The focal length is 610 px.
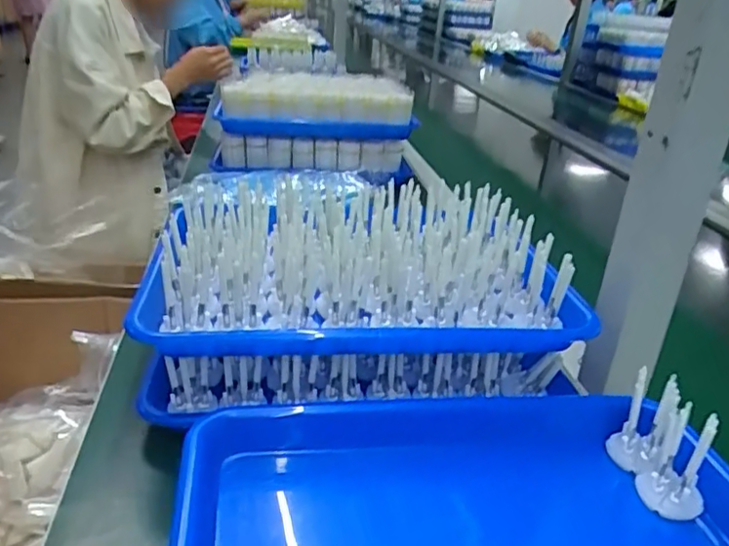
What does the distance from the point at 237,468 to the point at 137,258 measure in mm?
795

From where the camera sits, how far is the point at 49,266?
104.6 cm

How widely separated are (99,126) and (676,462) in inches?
45.25

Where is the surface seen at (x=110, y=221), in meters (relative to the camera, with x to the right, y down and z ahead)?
(-0.436, -0.088, 1.040)

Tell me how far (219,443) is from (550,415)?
225mm

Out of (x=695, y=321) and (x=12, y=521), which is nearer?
(x=12, y=521)

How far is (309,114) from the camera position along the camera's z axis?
0.993 meters

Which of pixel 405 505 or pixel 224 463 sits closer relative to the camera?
pixel 224 463

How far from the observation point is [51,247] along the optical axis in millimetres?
984

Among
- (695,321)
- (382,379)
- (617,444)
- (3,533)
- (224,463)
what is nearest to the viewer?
(224,463)

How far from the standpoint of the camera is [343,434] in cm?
39.9

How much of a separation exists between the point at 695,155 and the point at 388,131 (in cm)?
58.7

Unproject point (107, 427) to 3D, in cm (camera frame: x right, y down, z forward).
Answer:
(-18.1, 10.9, 42.6)

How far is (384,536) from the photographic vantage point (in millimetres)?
420

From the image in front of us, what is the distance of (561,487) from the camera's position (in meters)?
0.418

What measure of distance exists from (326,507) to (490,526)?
11.7cm

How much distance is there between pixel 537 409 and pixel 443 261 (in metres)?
0.128

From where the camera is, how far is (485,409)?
413mm

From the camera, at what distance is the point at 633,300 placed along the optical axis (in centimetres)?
47.3

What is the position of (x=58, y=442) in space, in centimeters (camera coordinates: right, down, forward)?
(-31.0, 17.1, 61.3)

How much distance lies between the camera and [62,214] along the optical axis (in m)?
0.992

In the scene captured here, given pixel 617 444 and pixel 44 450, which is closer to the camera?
pixel 617 444

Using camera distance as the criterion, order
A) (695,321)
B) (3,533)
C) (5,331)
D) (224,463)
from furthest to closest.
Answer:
(695,321), (5,331), (3,533), (224,463)
